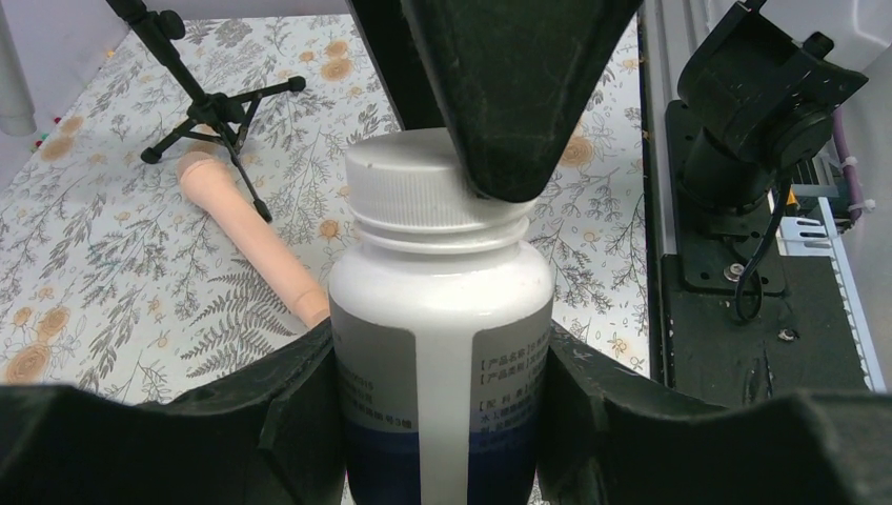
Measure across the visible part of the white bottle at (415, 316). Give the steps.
True size ~ 4.4 cm
Edge pixels: (331, 316), (550, 316)
Apparent size = 550 - 331 = 219 px
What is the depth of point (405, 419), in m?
0.09
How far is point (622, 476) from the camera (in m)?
0.06
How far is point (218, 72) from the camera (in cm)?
57.7
